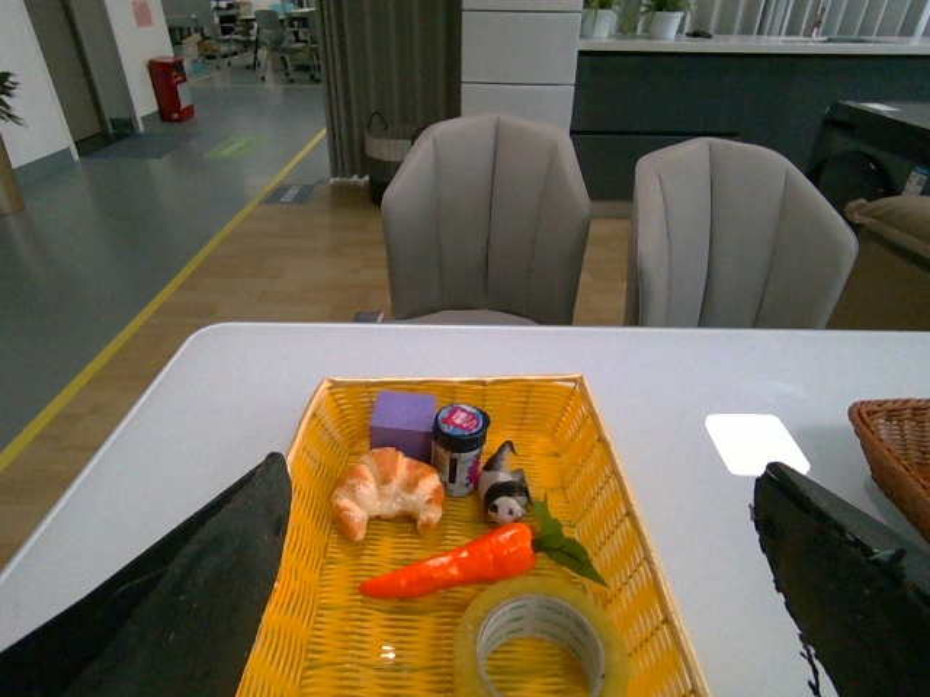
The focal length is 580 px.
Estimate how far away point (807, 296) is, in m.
1.119
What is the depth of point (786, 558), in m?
0.090
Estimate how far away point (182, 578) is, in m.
0.070
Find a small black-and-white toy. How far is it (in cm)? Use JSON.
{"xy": [502, 487], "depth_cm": 50.1}
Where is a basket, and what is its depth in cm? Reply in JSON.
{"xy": [327, 639], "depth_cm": 41.1}
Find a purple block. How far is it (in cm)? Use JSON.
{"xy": [401, 417], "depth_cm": 52.9}
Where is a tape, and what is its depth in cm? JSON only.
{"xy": [544, 609], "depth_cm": 39.9}
